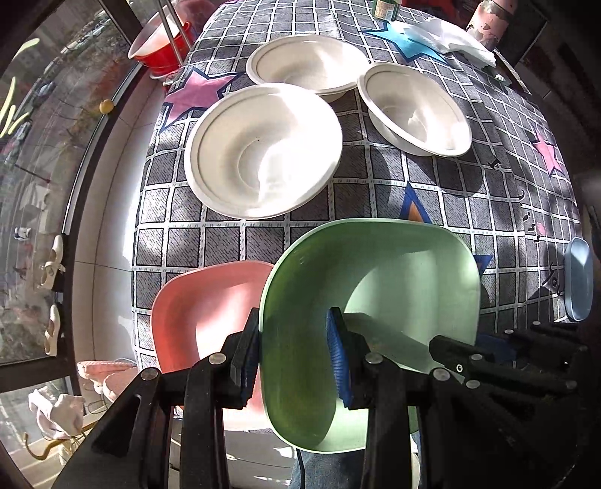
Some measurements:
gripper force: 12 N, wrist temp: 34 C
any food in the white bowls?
No, the white bowls look empty.
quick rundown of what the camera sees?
A table with a dark checked, star-patterned cloth holds three white bowls, a green plate and a pink plate. Black gripper parts reach in from the bottom of the view. There's a window along the left side with a tiled floor beside it.
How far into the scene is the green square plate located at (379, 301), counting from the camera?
0.133 m
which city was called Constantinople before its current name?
Istanbul was formerly called Constantinople.
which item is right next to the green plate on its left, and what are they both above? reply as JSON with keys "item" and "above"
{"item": "pink plate", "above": "checked tablecloth"}
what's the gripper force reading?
The gripper force reads 12 N.
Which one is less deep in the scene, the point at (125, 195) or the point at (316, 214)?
the point at (316, 214)
